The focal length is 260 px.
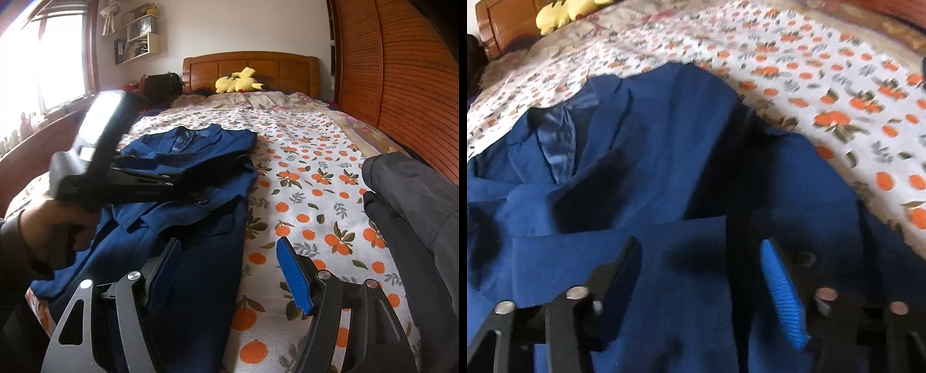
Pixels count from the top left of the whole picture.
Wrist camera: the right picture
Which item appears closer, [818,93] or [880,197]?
[880,197]

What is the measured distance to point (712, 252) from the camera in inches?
5.24

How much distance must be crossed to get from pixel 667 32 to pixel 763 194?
612mm

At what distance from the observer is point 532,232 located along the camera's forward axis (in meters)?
0.22

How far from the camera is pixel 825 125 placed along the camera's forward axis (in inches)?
9.96

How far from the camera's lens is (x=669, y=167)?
0.24m

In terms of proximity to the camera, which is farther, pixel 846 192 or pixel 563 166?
pixel 563 166

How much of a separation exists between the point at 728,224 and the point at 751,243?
0.075 ft

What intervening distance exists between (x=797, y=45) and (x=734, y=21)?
0.902ft

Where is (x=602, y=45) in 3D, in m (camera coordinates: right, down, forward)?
(-0.293, -0.432, 0.678)

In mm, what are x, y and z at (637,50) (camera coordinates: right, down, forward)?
(-150, -340, 576)

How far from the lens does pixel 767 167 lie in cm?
21.3

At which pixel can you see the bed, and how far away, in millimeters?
[852, 84], 300 millimeters

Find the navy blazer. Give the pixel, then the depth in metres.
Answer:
(637, 189), 0.231 metres

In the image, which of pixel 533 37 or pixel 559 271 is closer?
pixel 559 271

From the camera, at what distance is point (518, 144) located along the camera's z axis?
0.35 m

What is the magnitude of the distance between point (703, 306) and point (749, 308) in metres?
0.03

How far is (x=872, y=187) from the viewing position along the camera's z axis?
0.19 m

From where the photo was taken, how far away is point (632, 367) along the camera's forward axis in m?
0.10
